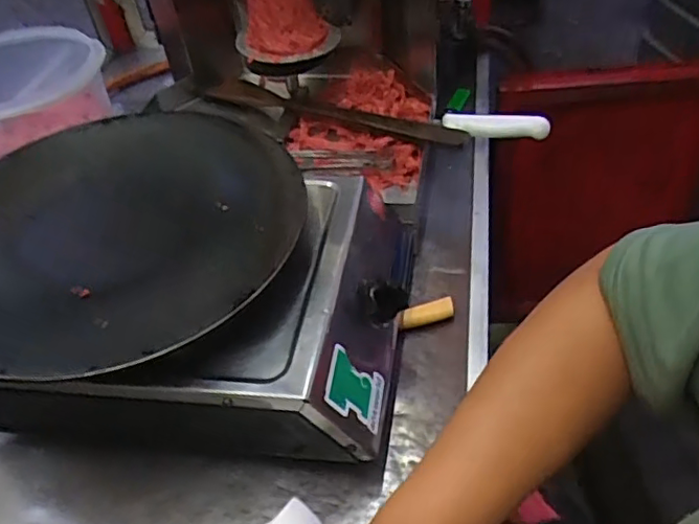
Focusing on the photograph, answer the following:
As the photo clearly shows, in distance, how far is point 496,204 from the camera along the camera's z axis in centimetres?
153.2

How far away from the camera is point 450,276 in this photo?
2.269 feet

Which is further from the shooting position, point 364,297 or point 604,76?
point 604,76

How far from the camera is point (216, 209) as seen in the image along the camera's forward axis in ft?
1.884

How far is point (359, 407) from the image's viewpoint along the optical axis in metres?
0.510

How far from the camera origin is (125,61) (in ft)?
3.861

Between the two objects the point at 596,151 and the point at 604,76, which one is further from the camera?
the point at 596,151

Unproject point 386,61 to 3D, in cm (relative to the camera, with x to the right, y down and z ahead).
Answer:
(5.9, -31.0, 95.5)

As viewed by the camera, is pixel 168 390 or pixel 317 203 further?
pixel 317 203

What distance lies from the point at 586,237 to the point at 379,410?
1471mm

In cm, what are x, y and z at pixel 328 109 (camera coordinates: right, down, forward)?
(-2.8, -21.1, 85.7)

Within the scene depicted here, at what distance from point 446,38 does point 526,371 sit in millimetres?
740

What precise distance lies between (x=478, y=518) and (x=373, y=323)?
22.4cm

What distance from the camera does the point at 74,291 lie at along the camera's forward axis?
514 mm

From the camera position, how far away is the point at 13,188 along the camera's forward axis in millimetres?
612

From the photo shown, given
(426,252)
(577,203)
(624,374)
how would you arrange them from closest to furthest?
(624,374) < (426,252) < (577,203)

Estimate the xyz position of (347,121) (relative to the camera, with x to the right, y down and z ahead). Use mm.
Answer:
(-1, -185, 819)

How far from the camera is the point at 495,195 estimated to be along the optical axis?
149.6cm

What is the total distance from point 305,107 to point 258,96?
0.097 m

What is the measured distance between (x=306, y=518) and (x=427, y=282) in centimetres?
29.3

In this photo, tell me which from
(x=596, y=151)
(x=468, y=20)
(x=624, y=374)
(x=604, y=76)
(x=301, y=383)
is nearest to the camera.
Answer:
(x=624, y=374)

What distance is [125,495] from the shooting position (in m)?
0.548

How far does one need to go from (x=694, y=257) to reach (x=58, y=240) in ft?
1.644
